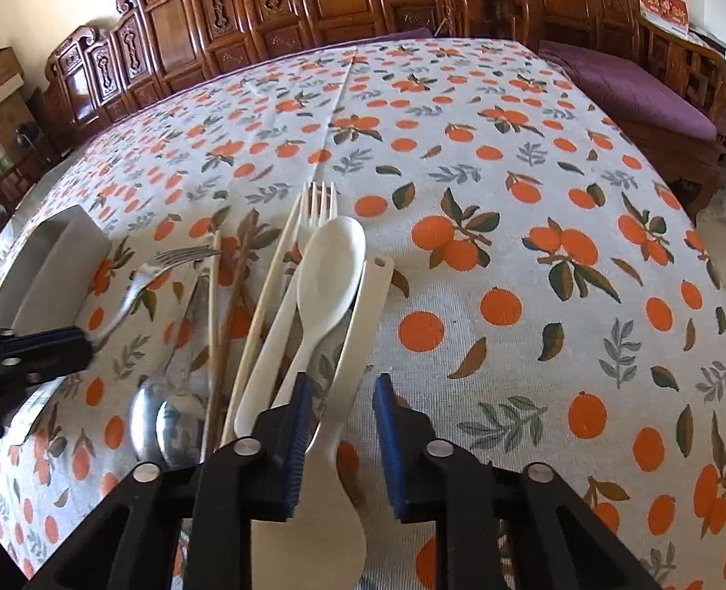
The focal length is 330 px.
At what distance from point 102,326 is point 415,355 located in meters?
0.22

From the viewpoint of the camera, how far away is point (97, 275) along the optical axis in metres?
0.23

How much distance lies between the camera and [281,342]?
0.15m

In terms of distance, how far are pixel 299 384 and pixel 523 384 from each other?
0.09 m

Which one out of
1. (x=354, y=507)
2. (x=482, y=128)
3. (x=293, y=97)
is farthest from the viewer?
(x=293, y=97)

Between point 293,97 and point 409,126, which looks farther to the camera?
point 293,97

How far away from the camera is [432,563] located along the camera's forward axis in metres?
0.09

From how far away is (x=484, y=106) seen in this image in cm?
27.0

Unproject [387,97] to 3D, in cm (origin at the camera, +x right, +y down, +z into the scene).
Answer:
(2.8, -20.8, 30.7)

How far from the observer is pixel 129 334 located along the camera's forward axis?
18.2 cm

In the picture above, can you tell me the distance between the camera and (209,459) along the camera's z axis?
6.8 cm

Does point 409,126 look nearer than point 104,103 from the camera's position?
Yes

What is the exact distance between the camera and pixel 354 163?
238 mm

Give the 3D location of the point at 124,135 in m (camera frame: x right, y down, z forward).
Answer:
(-0.488, -0.338, 0.501)

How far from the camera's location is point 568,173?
0.655ft

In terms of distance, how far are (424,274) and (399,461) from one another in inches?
4.34

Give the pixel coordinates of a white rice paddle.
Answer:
[324,528]

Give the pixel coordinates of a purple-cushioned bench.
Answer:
(643, 94)

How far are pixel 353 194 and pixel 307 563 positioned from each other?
0.21m
